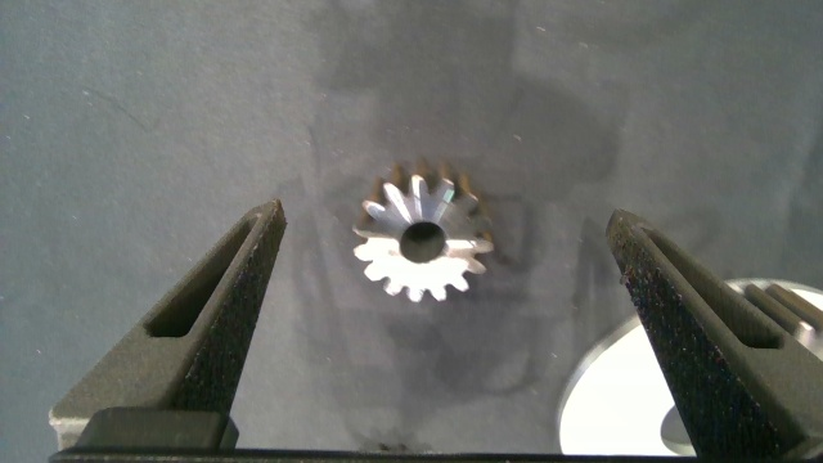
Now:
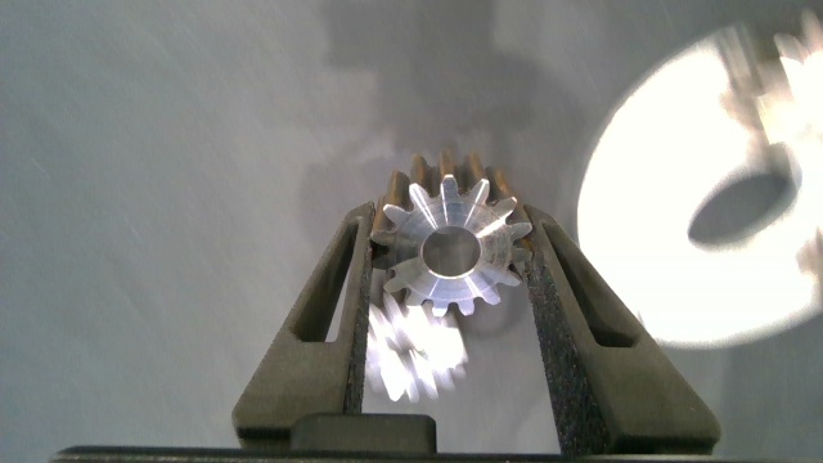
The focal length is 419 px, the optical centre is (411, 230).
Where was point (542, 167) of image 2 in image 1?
[535, 381]
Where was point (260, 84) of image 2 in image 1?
[271, 302]
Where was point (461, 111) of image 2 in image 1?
[461, 333]
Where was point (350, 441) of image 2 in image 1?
on the gripper
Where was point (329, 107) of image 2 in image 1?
[336, 324]
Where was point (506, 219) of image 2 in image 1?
moved
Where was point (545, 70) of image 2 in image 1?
[544, 306]
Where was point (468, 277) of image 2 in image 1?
moved
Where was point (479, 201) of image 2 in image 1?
moved
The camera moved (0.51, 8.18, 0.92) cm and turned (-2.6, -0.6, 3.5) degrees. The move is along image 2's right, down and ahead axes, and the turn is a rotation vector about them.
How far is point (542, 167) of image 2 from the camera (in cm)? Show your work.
Match in image 1: (535, 381)
Lens distortion: small
Corrected for the turn = (535, 381) rotated by (2.6, 0.6, -3.5) degrees = (546, 352)
Disparity in y = 352 - 167 = 185 px
Pixels from centre = 352 - 230 = 122 px
Depth = (focal length * move down - pixels from centre * move ahead) / disparity = (419 * 8.18 - 122 * 0.92) / 185 = (3427.42 - 112.24) / 185 = 3315.18 / 185 = 17.9 cm
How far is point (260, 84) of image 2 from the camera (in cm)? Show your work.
Match in image 1: (271, 302)
Lens distortion: small
Corrected for the turn = (271, 302) rotated by (2.6, 0.6, -3.5) degrees = (281, 291)
Disparity in y = 291 - 84 = 207 px
Pixels from centre = 291 - 230 = 61 px
Depth = (focal length * move down - pixels from centre * move ahead) / disparity = (419 * 8.18 - 61 * 0.92) / 207 = (3427.42 - 56.12) / 207 = 3371.3 / 207 = 16.3 cm
